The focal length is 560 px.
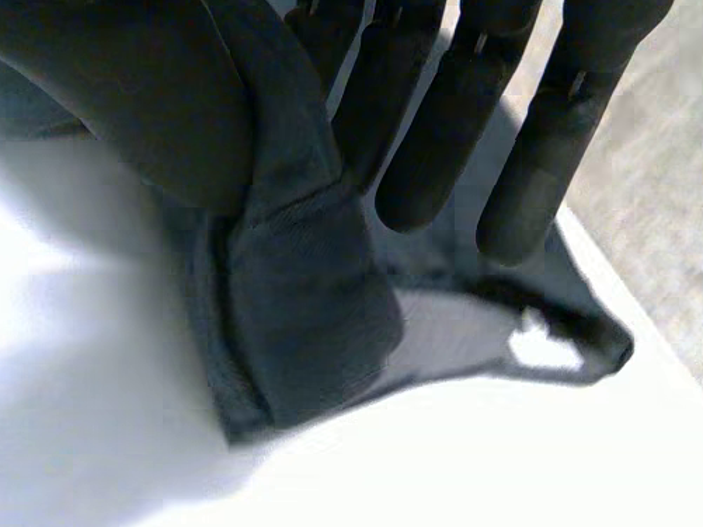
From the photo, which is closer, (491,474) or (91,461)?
(91,461)

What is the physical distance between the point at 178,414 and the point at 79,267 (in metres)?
0.05

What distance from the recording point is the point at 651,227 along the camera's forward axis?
574 millimetres

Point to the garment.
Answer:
(299, 296)

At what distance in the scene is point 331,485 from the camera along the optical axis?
0.564ft

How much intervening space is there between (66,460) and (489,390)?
188 mm

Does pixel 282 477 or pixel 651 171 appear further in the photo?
pixel 651 171

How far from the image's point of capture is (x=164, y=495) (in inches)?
5.40

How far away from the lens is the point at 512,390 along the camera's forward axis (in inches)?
10.95

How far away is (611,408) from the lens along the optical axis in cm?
35.3

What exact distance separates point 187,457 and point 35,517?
37 mm

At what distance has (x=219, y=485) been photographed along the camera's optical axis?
0.15 meters

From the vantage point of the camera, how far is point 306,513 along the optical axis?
16.1 centimetres

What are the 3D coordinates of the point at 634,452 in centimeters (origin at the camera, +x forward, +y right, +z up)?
(34.1, 17.2, -11.5)

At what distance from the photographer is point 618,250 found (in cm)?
59.4

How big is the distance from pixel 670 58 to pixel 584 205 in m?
0.17

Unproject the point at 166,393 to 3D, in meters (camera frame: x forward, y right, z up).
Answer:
(0.152, -0.051, -0.036)

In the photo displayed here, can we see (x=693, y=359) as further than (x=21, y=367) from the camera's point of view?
Yes
